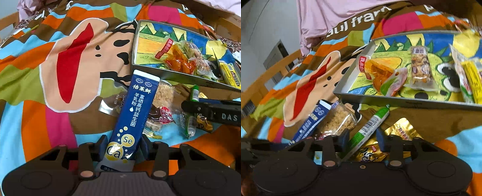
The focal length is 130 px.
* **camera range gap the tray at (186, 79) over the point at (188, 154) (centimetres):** 16.6
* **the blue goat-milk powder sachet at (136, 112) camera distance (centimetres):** 15.4
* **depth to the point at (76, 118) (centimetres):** 15.6
